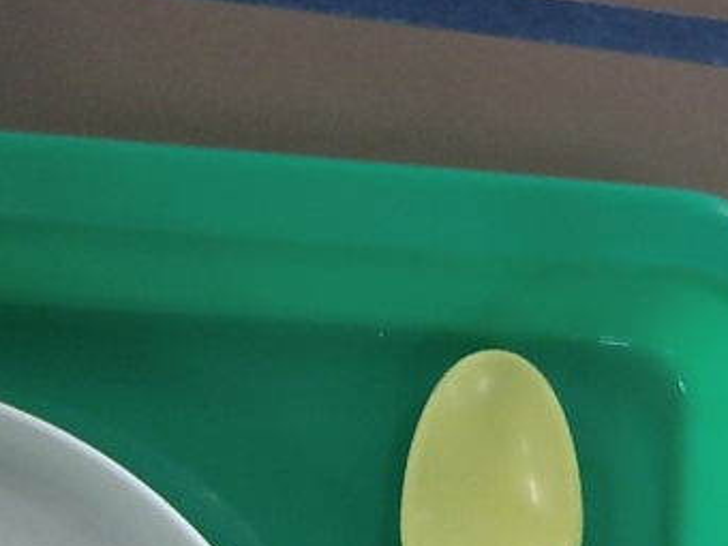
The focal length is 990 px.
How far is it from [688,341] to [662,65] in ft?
0.198

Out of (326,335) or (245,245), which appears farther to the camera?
(326,335)

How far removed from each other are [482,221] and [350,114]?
0.167 ft

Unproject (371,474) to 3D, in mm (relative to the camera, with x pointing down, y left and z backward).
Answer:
(39, -1, -193)

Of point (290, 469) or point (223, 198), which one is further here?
point (290, 469)

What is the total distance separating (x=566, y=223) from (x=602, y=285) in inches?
0.61

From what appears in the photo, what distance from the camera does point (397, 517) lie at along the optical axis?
0.192m

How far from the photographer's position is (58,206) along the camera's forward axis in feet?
0.564

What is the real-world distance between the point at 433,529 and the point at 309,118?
8.7 cm

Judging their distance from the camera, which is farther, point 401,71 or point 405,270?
point 401,71

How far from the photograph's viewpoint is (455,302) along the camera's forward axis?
18.7 cm

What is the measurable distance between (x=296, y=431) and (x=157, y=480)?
0.028 meters

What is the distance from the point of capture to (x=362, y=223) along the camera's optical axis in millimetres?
169

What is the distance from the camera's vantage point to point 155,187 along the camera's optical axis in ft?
0.562

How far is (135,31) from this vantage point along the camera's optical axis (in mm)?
212

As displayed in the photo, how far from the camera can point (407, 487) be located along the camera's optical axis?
0.606ft

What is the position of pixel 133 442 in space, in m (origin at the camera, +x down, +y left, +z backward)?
(0.033, 0.045, -0.196)

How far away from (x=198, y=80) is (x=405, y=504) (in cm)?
9.6

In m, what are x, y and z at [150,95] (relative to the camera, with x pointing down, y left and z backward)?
(-0.036, 0.043, -0.210)

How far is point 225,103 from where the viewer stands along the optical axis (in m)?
0.209

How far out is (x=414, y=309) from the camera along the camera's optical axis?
19.1 cm
